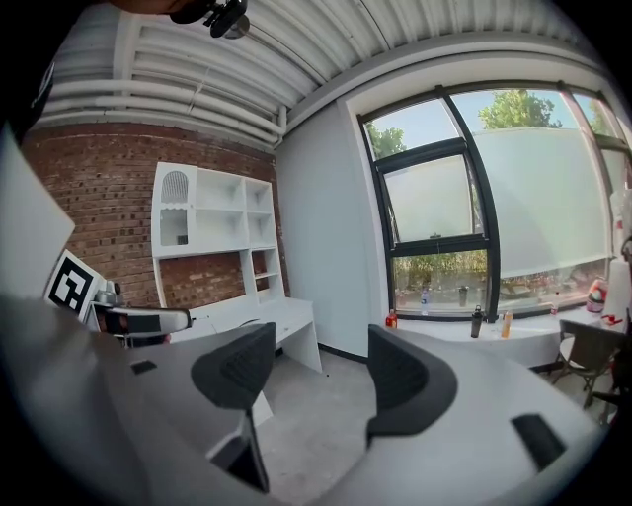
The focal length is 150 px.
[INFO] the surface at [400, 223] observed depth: 1.31 m
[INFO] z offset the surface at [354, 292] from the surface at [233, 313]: 0.22 m
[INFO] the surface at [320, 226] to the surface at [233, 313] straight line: 1.12 m
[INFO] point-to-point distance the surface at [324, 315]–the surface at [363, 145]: 1.82 m
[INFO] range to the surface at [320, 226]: 1.46 m
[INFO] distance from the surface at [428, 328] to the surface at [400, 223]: 1.00 m
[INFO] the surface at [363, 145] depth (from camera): 1.27 m
